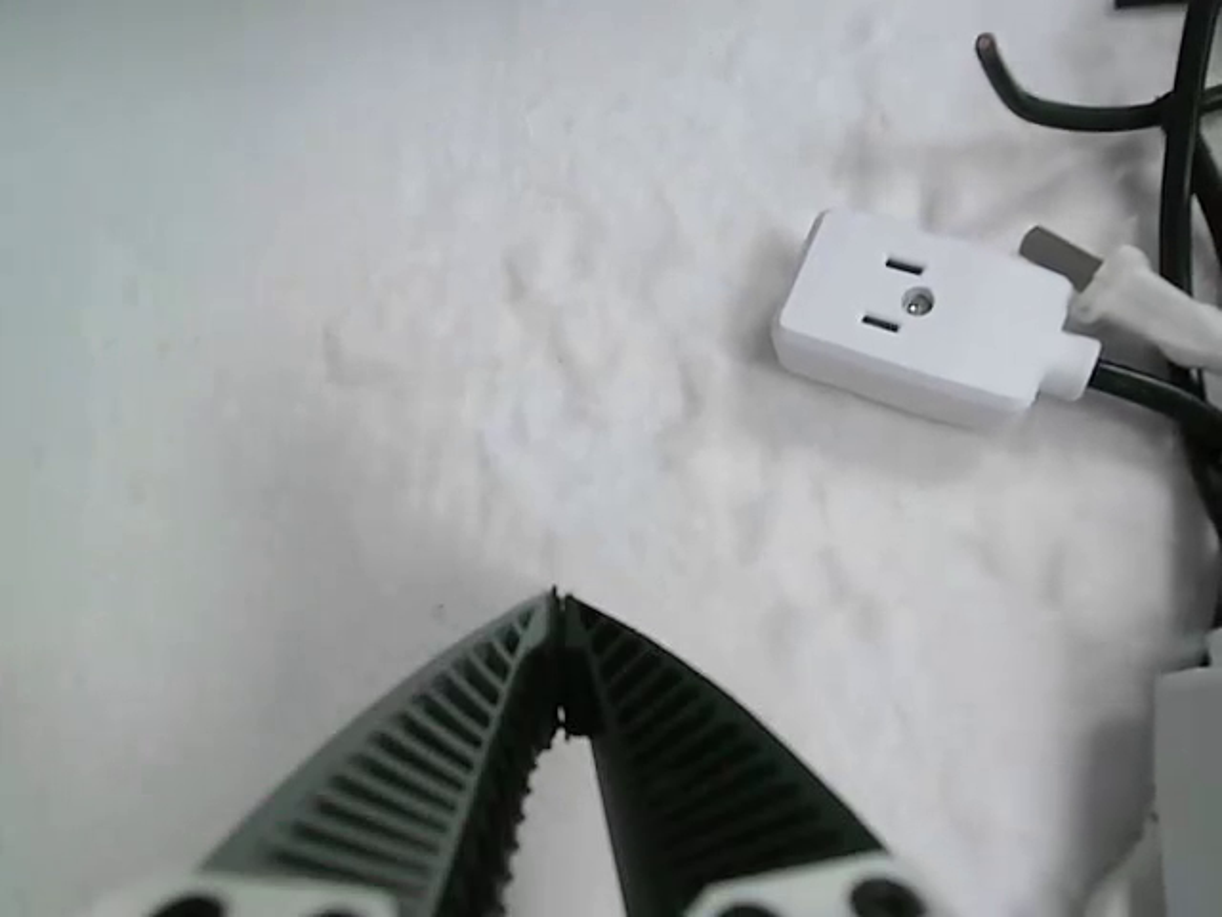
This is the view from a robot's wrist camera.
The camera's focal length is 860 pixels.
Operator: how wide would u say the white plug at (x=944, y=329) is
Robot: 33 mm
Operator: What does the white plug at (x=944, y=329) measure lengthwise?
Robot: 55 mm
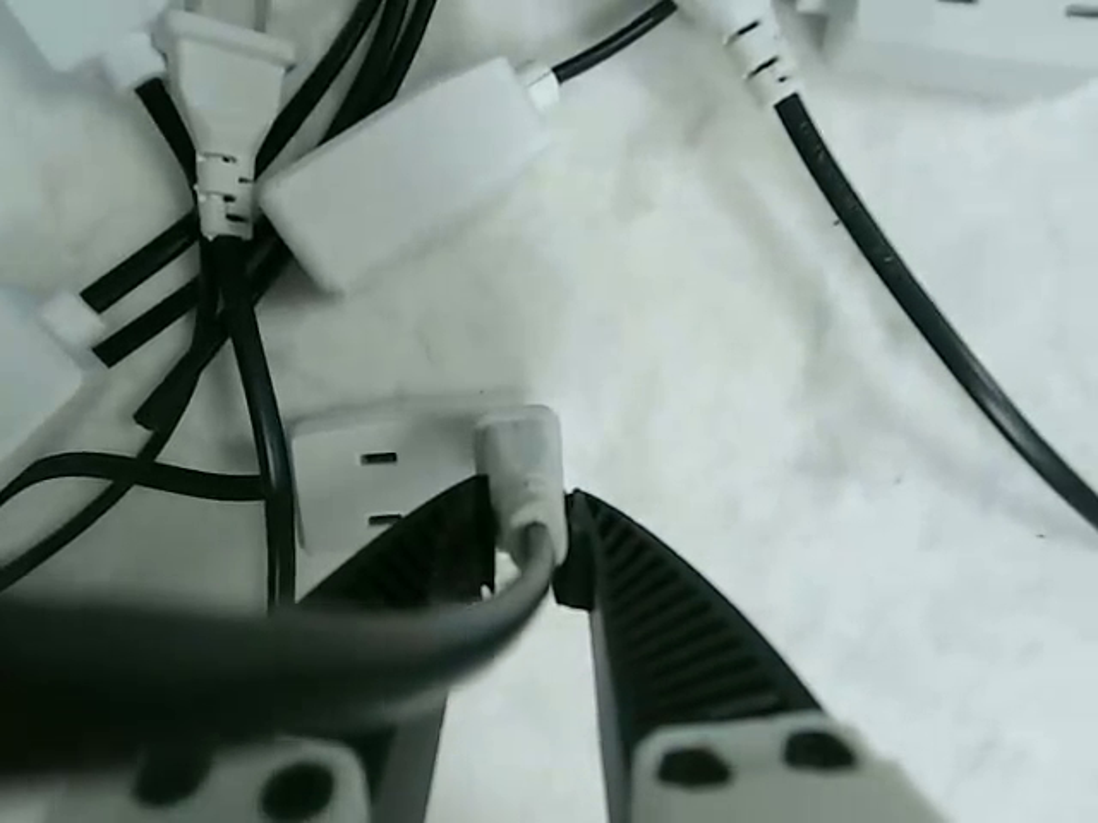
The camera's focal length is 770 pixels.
Operator: What does the white socket block at (x=414, y=170) measure lengthwise?
Robot: 48 mm
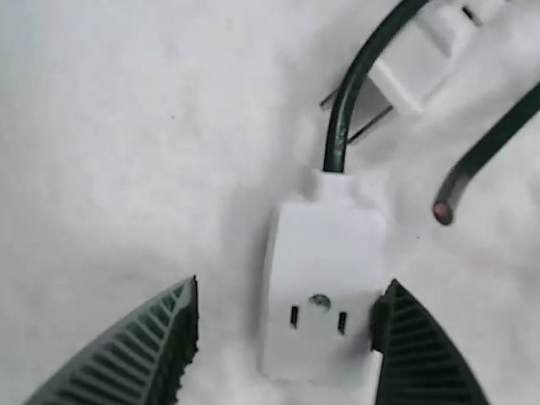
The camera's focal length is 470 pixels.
Operator: What does the white connector at (x=325, y=247) measure lengthwise?
Robot: 57 mm
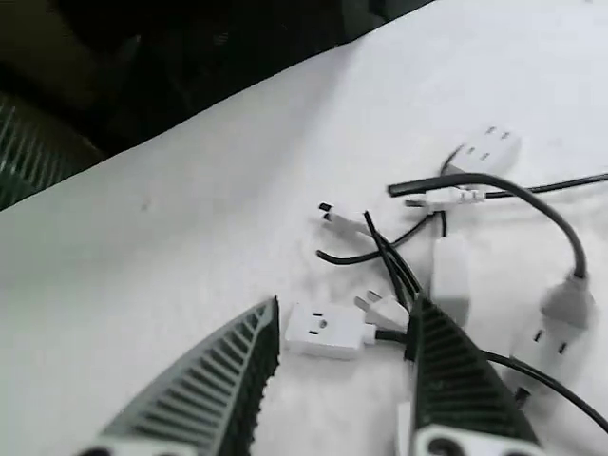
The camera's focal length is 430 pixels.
Operator: What does the plug at (x=330, y=332) measure lengthwise?
Robot: 55 mm
